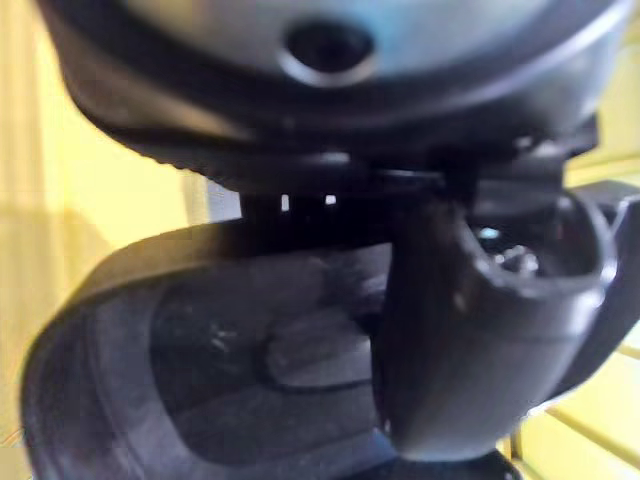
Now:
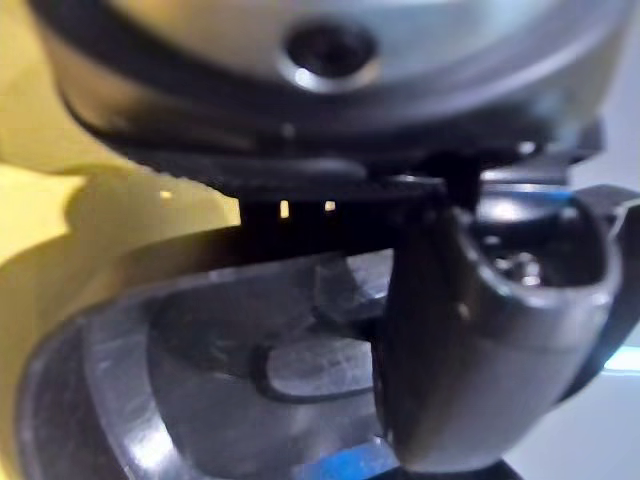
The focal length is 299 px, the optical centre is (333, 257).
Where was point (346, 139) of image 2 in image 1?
on the gripper
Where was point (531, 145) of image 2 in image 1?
on the gripper
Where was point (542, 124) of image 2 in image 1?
on the gripper
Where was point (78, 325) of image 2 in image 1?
on the gripper
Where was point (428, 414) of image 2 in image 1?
on the gripper
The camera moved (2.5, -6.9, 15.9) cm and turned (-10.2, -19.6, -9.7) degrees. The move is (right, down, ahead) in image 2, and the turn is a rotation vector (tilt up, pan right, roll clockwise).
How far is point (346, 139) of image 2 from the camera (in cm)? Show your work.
Same point in image 1: it moves with the camera, so can't triangulate
Estimated depth ≈ 4.9 cm
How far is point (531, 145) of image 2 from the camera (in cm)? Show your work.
Same point in image 1: it moves with the camera, so can't triangulate
Estimated depth ≈ 5.1 cm
